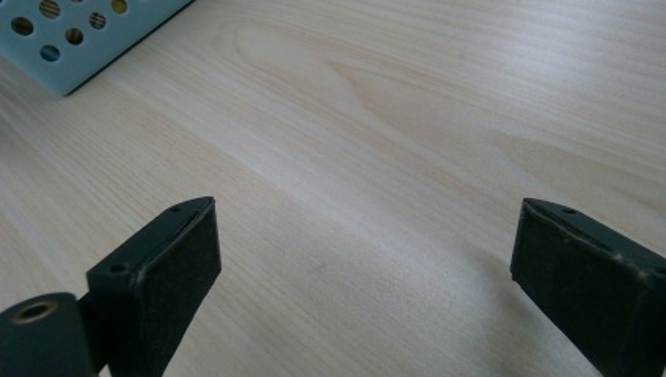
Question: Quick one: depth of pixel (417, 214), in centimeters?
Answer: 12.6

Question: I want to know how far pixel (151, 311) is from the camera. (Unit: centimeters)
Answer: 6.2

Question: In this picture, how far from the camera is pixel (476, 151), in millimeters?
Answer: 135

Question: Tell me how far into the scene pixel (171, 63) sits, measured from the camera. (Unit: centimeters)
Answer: 19.6

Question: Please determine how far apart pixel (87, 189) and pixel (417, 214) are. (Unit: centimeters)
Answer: 15.0

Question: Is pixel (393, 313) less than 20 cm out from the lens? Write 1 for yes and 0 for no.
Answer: 1

